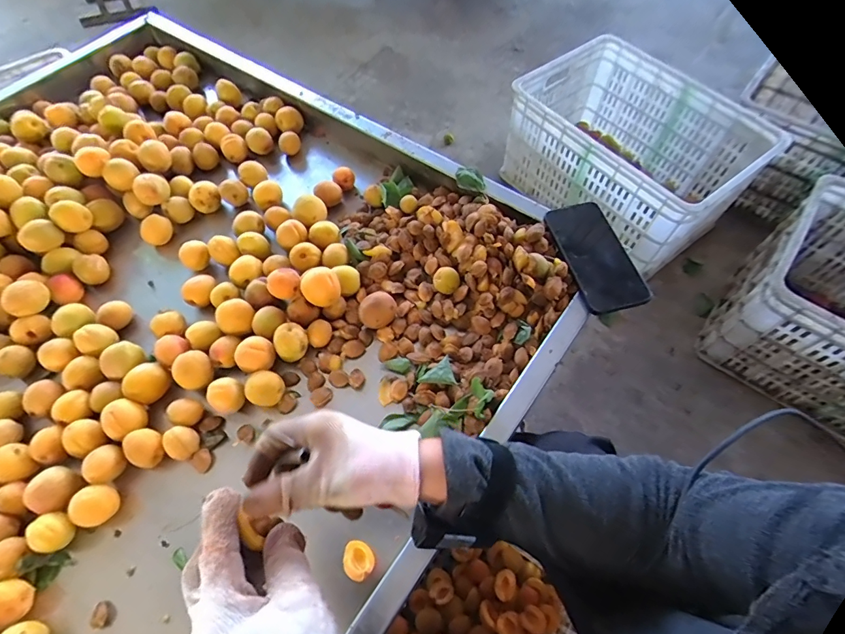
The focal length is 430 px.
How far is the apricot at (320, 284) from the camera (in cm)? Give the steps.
Edges: (299, 287), (341, 287)
True span: about 5.3 cm
Span in the image = 341 - 299 = 42 px
Depth = focal length * true span / span in the image = 430 * 5.3 / 42 = 54.3 cm
